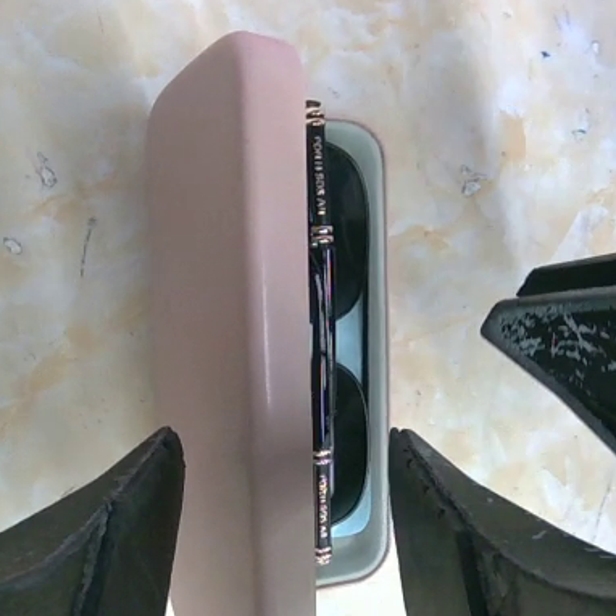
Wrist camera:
Relative to the camera, the case lid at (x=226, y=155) sits at a depth of 5.4 inches.
For alignment with the case lid, the direction of travel is left.
